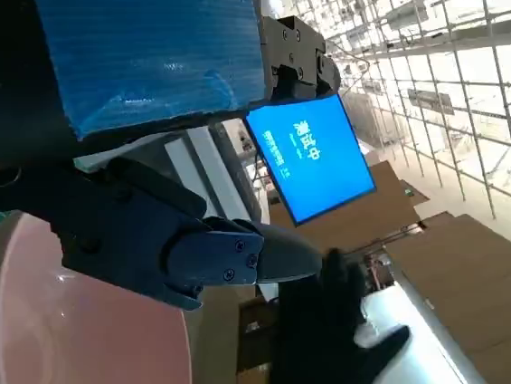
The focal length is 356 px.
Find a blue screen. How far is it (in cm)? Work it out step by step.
Location: (309, 154)
Opposite edges: (270, 169), (353, 131)
Apparent size = √((353 - 270)² + (169 - 131)²) = 91 px
Real size ≈ 33.5 cm
Depth = focal length × real size / apparent size = 356 × 33.5 / 91 = 131.1 cm
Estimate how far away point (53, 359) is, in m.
0.271
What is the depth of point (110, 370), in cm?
29.5
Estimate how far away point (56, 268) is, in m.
0.288
